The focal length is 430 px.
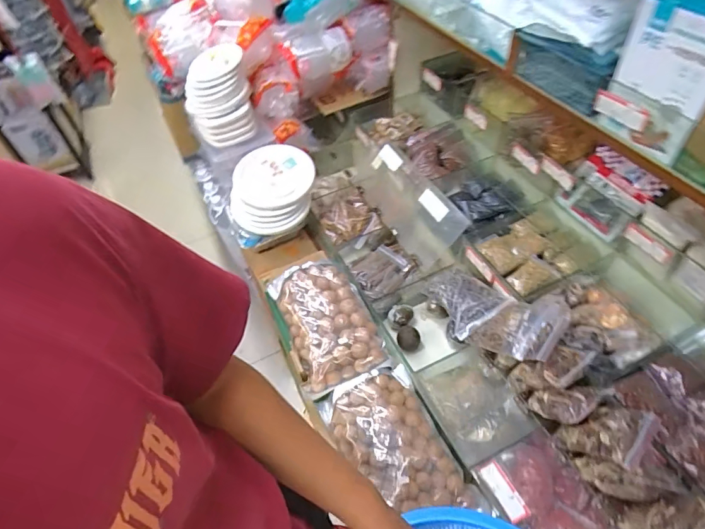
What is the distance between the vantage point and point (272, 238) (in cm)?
118.7

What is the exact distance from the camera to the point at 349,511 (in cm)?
45.9

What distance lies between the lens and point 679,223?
2.557 ft

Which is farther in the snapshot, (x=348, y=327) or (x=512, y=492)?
(x=348, y=327)

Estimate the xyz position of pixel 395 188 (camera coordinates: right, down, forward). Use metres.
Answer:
(0.117, -0.207, 1.172)

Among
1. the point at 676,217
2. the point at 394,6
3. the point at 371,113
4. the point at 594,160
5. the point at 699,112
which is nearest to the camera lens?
the point at 699,112

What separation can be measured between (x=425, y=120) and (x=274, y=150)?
47.6 centimetres

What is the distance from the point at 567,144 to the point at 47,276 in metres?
1.034

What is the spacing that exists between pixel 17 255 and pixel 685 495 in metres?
0.833

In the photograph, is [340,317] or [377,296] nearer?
[340,317]

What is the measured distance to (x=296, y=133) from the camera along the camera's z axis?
1286 millimetres

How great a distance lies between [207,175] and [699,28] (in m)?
1.278

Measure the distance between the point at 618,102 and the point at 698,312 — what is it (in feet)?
1.358

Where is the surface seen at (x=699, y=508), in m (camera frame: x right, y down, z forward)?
(0.474, 0.334, 0.591)

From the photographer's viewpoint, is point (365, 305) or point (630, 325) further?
point (365, 305)

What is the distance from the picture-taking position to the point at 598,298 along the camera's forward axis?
0.857 meters

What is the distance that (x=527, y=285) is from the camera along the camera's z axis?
894mm

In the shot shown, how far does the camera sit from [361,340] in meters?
0.936

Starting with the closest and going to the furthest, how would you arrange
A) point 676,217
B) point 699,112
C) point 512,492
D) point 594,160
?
1. point 699,112
2. point 512,492
3. point 676,217
4. point 594,160

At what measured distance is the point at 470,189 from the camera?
112.8 cm

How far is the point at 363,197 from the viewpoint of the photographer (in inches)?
47.81

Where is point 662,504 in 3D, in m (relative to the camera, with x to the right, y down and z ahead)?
(0.440, 0.341, 0.613)

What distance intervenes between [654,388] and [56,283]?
0.892 meters
